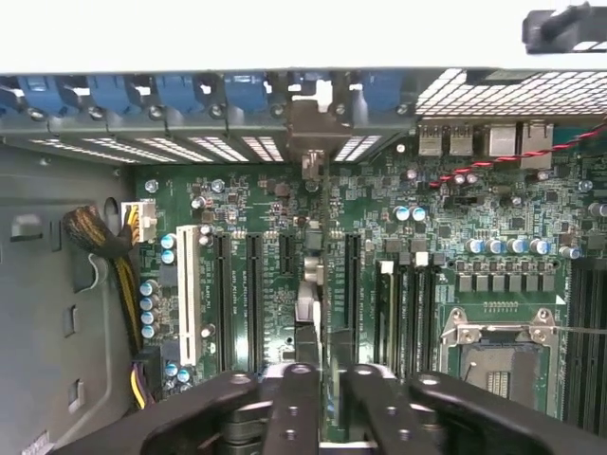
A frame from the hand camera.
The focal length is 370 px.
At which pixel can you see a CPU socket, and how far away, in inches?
(x=498, y=351), 9 inches
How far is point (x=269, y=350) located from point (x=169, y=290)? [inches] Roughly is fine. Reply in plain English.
approx 3 inches
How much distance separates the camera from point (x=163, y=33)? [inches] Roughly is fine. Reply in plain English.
Roughly 3 inches.
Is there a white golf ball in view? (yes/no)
No.
